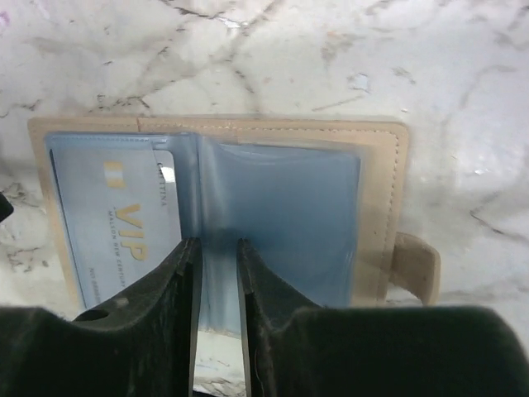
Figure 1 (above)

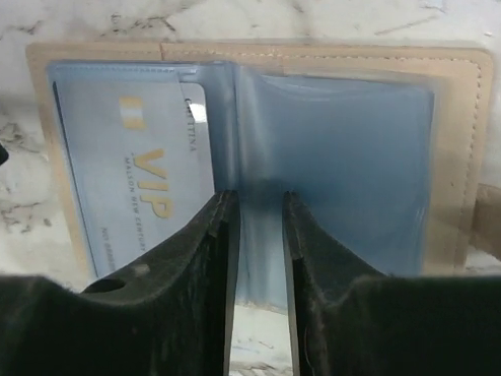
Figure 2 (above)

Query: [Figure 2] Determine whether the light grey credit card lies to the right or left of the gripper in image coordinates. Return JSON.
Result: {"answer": "left"}
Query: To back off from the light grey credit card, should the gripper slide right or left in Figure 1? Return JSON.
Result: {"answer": "right"}
